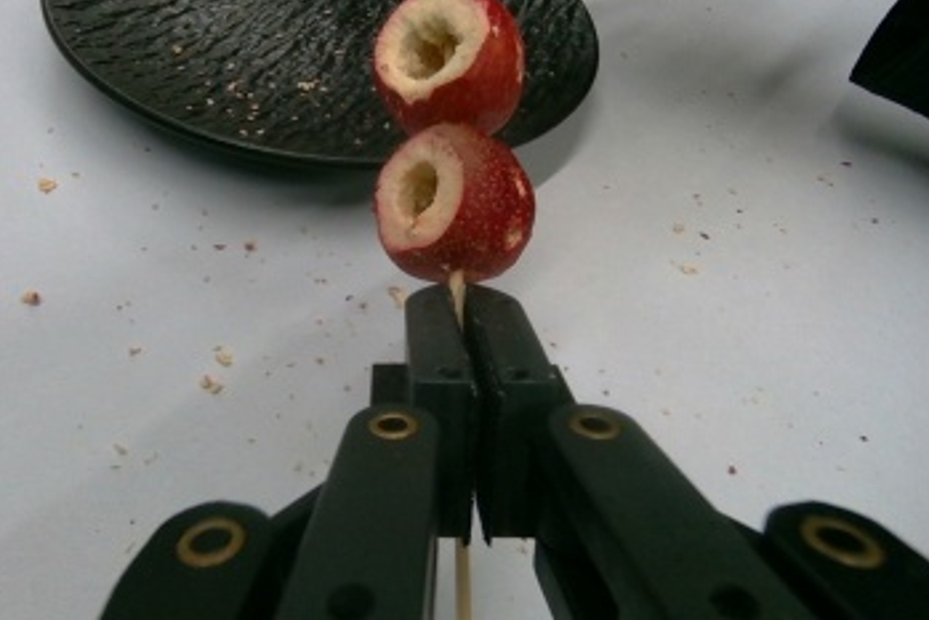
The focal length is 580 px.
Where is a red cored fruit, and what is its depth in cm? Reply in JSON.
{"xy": [448, 65], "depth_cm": 9.6}
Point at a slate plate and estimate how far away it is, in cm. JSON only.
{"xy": [230, 57], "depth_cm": 20.6}
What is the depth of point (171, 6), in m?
0.22
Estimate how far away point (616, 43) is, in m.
0.28
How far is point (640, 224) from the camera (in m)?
0.20
